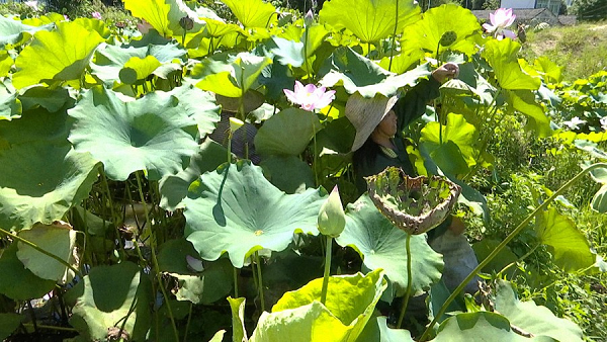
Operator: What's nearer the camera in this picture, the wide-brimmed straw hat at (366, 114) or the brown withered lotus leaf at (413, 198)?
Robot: the brown withered lotus leaf
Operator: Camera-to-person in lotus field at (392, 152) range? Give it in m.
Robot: about 3.31 m
